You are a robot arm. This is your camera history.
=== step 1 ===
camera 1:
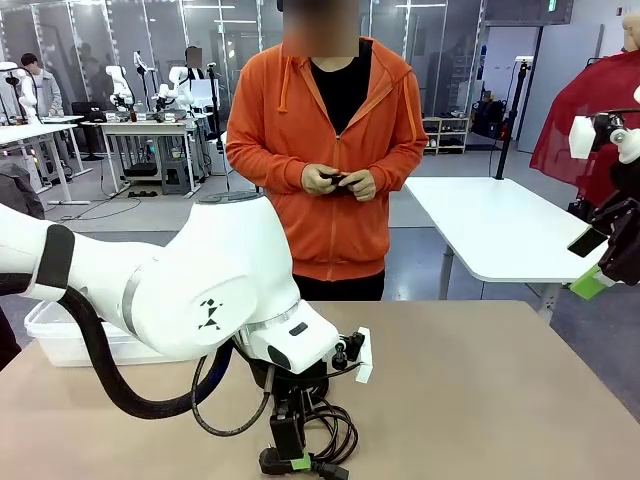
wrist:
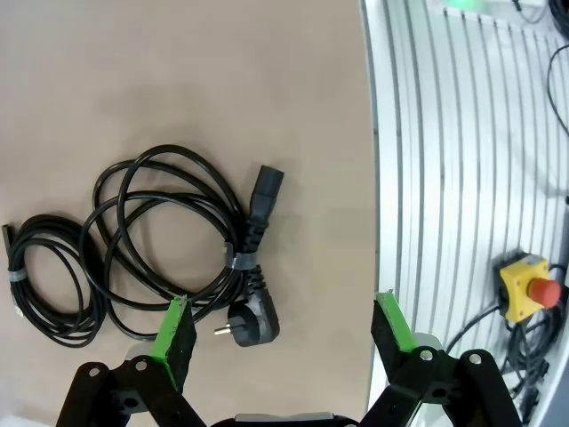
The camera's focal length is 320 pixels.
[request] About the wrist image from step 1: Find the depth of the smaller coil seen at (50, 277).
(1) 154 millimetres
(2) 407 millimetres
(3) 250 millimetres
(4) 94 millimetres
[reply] (3)
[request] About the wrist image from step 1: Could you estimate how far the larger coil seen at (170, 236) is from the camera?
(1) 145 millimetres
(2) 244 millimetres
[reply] (2)
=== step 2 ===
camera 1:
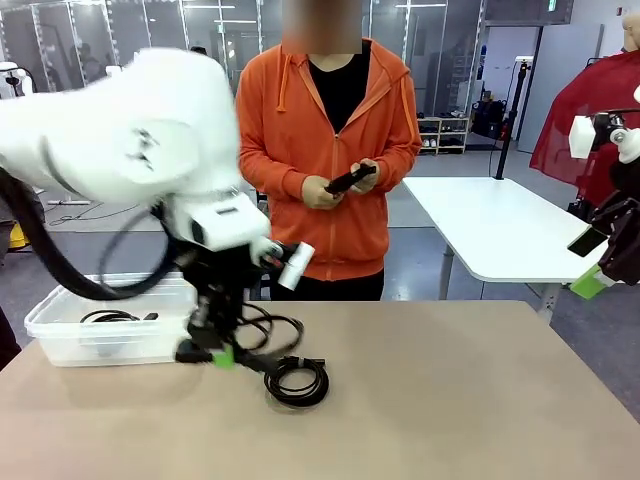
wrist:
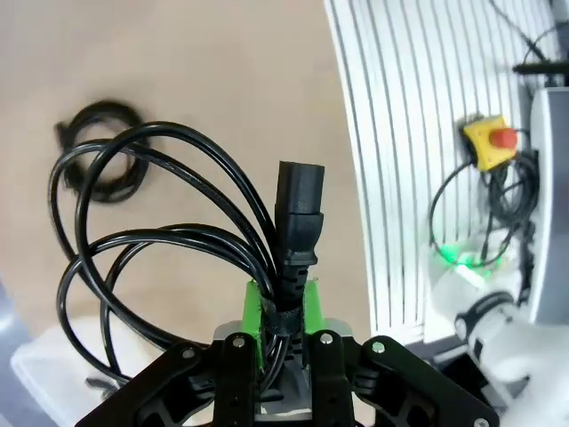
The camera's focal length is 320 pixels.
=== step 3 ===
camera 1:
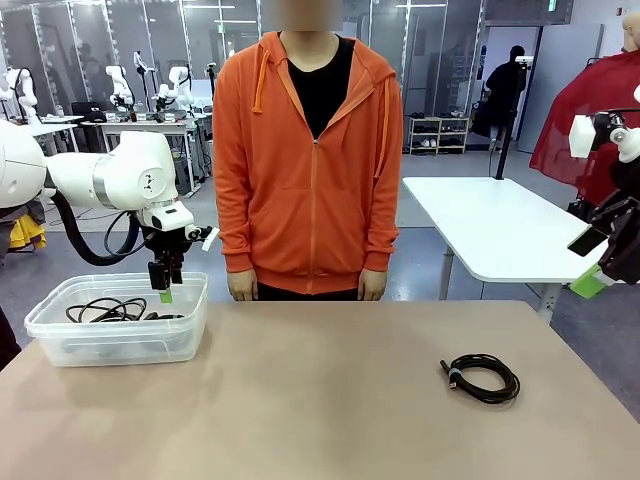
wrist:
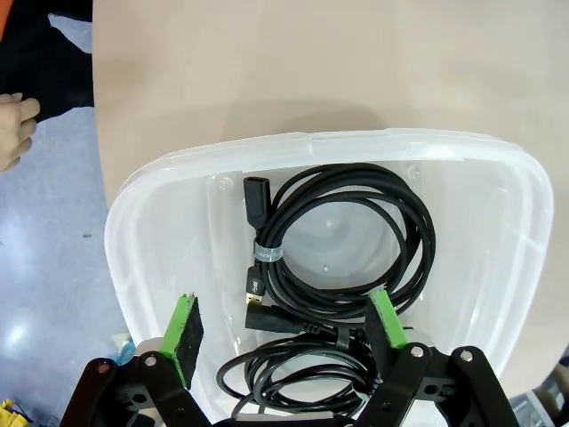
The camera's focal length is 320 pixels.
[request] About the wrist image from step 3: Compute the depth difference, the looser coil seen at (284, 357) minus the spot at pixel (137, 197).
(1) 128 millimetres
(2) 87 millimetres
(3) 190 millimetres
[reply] (1)
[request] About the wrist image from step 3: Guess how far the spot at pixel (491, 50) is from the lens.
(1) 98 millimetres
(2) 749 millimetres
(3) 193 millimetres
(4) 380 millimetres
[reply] (3)
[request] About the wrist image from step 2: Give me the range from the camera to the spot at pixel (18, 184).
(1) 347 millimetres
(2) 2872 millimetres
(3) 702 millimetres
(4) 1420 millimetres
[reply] (1)
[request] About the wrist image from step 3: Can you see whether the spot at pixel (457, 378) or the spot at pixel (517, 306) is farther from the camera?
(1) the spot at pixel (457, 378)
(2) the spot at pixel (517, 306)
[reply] (2)
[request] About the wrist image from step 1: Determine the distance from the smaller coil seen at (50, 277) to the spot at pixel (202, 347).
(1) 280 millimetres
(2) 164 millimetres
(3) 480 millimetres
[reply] (2)
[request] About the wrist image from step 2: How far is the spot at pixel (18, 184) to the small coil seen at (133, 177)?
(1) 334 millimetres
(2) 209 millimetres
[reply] (2)
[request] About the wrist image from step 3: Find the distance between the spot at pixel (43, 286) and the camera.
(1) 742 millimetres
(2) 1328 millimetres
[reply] (2)
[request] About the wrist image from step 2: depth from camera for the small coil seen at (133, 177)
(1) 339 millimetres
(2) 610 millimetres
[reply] (1)
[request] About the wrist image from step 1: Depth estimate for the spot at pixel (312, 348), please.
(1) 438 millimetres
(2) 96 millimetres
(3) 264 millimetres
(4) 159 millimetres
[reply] (3)
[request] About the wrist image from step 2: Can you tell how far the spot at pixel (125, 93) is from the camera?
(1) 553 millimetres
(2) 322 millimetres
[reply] (2)
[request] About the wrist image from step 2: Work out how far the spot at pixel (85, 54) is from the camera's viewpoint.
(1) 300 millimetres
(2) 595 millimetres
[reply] (1)
